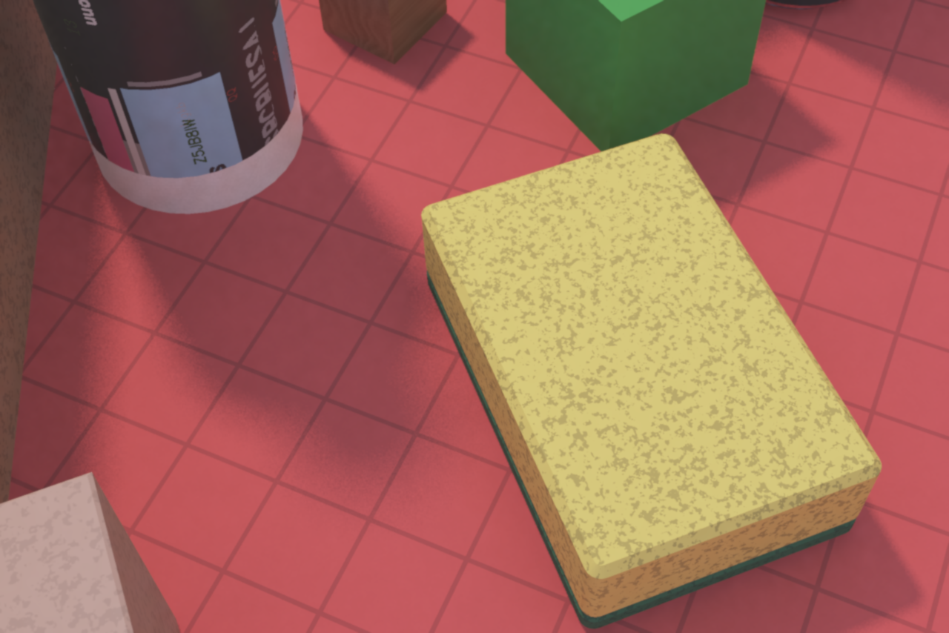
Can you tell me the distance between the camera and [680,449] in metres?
0.27

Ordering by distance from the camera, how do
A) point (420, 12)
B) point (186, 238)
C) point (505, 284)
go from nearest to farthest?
point (505, 284), point (186, 238), point (420, 12)

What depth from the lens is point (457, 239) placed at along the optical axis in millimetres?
305

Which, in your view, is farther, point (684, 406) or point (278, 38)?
point (278, 38)

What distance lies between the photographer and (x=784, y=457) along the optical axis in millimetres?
270

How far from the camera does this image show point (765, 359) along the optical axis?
28.4 centimetres

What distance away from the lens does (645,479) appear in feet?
0.88

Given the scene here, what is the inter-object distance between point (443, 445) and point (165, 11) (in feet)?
0.40

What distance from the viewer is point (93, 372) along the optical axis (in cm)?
32.3

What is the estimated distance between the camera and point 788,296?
331 millimetres

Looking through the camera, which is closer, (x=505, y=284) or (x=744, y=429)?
(x=744, y=429)

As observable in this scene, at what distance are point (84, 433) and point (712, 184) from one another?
178 millimetres

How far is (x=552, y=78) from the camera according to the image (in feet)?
1.20

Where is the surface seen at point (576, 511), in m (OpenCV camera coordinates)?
(0.021, 0.040, 0.264)

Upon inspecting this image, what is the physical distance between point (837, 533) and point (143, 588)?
0.15 meters

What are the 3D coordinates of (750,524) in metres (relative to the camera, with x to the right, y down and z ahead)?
(0.057, 0.043, 0.264)

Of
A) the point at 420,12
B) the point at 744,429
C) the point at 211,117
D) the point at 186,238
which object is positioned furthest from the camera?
the point at 420,12

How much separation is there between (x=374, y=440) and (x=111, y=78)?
0.356 ft

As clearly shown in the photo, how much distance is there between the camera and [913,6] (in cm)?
39.2

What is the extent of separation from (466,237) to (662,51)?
0.08 m

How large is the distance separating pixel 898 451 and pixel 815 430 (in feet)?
0.14

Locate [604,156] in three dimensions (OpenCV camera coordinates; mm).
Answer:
(32, -40, 319)
